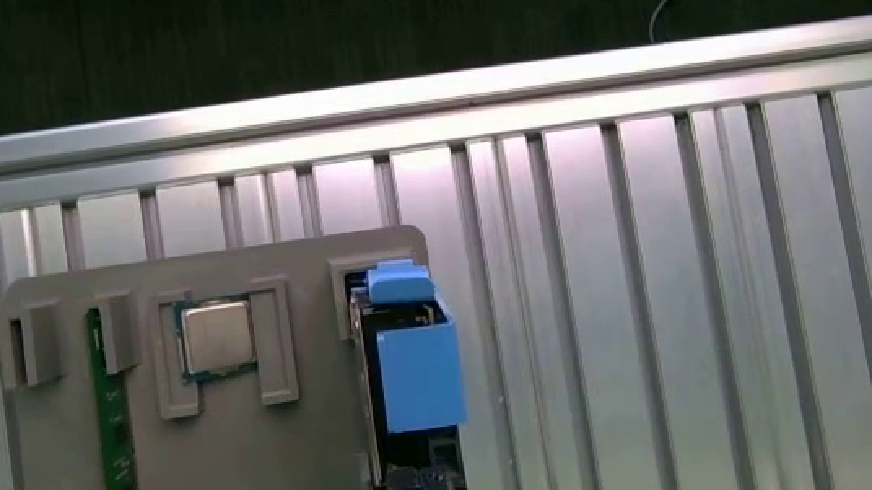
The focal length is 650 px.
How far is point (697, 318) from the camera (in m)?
0.329
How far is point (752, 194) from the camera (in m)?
0.334
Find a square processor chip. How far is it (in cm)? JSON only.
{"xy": [217, 337], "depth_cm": 30.3}
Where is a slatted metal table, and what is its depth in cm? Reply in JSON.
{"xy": [669, 311], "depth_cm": 32.9}
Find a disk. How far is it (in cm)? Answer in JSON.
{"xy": [410, 367], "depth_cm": 16.4}
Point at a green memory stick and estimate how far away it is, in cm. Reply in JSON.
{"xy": [111, 458], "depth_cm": 28.7}
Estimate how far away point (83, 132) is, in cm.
32.2
